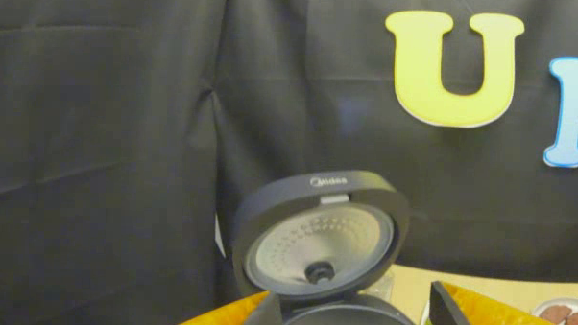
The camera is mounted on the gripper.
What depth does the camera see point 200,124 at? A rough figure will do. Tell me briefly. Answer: Close to 94 centimetres.
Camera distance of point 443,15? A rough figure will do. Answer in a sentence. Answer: It's about 65 centimetres away.
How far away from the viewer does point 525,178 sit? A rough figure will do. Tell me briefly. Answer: Approximately 61 centimetres.
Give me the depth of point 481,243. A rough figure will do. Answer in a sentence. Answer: Its depth is about 70 centimetres.
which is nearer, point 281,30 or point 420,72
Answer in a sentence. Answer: Point 420,72 is closer.
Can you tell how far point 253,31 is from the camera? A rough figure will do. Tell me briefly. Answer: Estimated at 89 centimetres.
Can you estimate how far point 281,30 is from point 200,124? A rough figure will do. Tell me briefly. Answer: Approximately 42 centimetres.
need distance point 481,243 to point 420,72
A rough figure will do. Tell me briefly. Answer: Around 57 centimetres, point to point.
